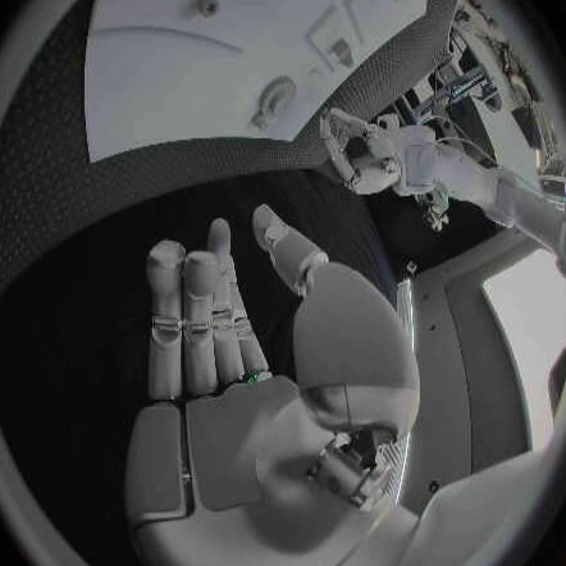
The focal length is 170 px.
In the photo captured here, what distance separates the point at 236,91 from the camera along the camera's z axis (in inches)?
6.19

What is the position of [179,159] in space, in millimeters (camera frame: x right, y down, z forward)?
(-145, -141, 195)

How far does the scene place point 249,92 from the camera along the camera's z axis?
0.17m

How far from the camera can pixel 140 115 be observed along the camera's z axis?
0.10m

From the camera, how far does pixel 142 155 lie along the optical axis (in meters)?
0.14

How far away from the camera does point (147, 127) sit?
117 millimetres

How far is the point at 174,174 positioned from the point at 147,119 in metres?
0.11

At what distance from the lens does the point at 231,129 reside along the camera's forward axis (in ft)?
0.71

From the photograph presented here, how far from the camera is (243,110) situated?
0.20m

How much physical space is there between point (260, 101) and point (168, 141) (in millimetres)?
137

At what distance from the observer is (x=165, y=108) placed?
115 millimetres

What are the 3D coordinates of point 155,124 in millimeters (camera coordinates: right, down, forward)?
(-133, -135, 122)

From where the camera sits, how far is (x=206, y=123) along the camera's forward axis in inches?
6.84

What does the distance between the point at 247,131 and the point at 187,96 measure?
0.444 feet

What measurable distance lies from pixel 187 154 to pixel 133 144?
0.09 meters

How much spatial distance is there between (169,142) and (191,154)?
47 millimetres

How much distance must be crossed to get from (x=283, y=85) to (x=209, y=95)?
107mm

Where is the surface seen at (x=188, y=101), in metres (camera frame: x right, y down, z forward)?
(-0.098, -0.156, 0.128)
